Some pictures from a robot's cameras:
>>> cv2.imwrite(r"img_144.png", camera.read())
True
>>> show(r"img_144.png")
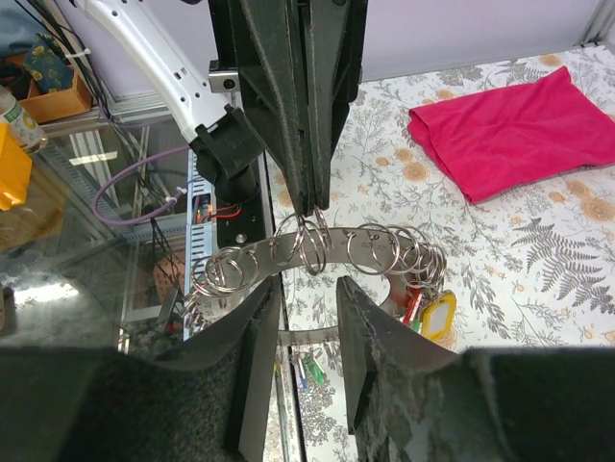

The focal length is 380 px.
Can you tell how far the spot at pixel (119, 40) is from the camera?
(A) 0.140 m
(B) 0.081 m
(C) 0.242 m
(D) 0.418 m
D
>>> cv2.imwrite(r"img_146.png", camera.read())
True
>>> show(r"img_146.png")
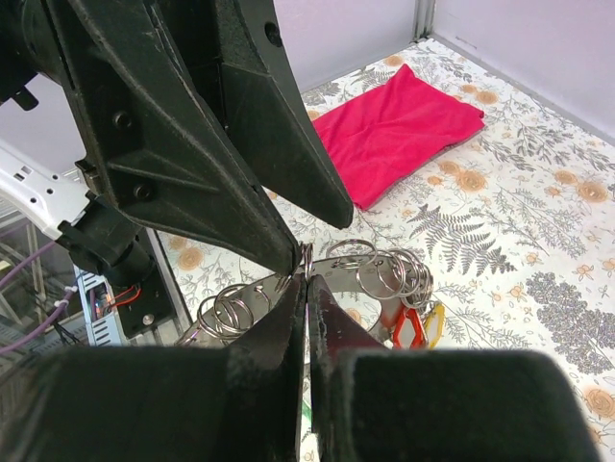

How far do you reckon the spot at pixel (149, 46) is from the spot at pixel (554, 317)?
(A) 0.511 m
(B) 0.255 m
A
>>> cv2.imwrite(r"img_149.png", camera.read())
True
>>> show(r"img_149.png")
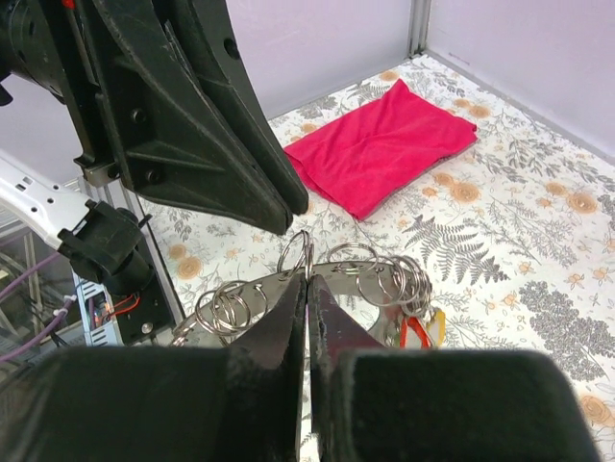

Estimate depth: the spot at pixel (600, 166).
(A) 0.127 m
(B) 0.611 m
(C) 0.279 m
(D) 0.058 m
B
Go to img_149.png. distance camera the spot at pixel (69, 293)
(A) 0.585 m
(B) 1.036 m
A
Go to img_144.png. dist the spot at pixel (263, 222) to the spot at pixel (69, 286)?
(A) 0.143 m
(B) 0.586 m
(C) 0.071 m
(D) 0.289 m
D
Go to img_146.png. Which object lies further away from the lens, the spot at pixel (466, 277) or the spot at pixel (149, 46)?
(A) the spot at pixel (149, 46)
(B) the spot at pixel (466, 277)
B
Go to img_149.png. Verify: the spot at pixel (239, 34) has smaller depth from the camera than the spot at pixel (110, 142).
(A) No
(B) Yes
A
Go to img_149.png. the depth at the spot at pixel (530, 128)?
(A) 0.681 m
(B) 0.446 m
A
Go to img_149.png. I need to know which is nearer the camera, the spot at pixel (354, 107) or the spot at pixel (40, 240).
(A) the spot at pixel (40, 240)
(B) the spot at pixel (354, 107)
A
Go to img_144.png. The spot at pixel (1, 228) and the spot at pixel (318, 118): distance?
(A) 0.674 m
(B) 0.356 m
A
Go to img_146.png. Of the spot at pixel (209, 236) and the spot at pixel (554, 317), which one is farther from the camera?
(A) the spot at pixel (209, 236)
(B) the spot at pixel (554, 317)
B
